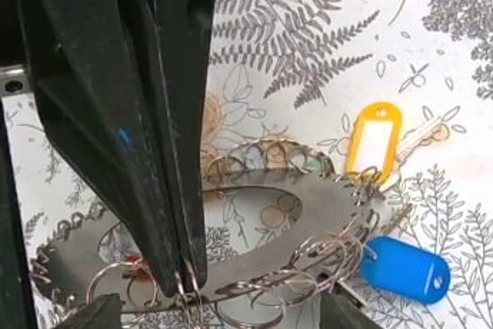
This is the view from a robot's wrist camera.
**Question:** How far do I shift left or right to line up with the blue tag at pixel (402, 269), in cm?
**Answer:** 7.8 centimetres right

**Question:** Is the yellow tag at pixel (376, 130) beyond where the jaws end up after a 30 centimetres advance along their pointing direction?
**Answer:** nope

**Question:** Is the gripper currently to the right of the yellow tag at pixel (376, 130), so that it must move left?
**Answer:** nope

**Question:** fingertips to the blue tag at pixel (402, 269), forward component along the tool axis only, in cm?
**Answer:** 6.2 centimetres

